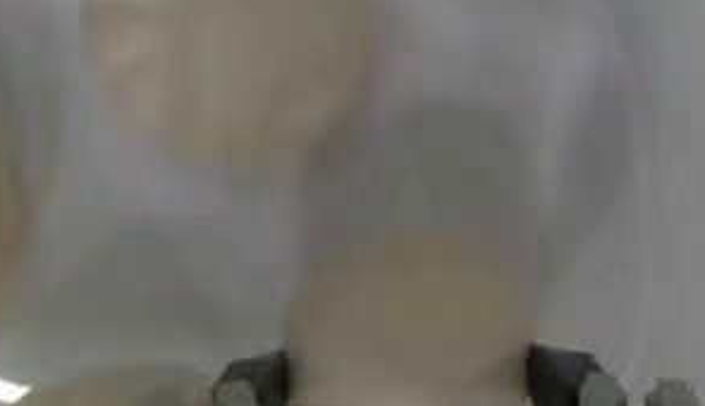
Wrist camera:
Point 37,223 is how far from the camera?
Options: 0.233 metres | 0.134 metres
0.233 metres
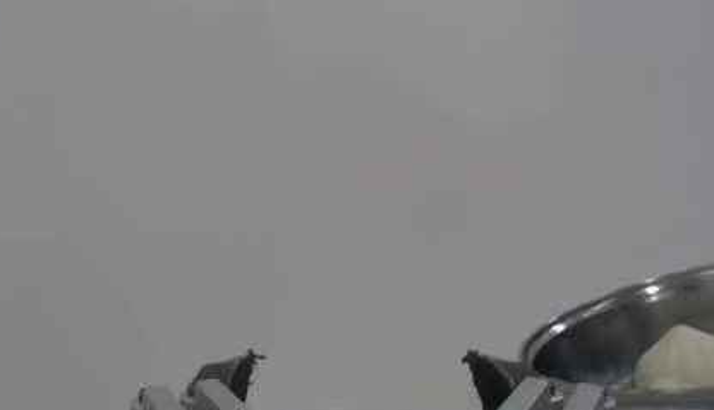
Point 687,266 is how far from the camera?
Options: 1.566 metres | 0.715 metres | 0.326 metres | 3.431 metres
0.715 metres
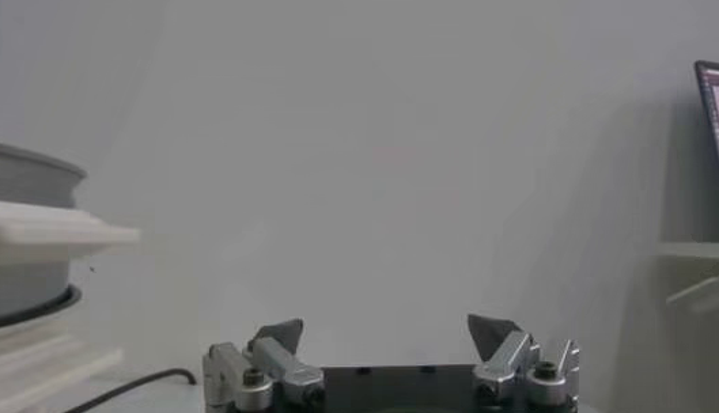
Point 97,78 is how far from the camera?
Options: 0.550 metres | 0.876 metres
0.550 metres
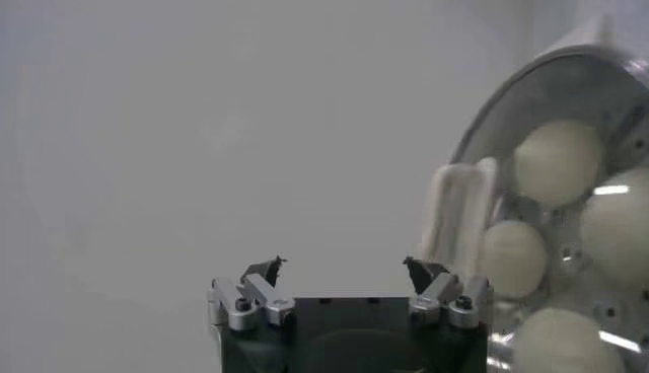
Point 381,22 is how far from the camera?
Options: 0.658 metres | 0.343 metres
0.658 metres
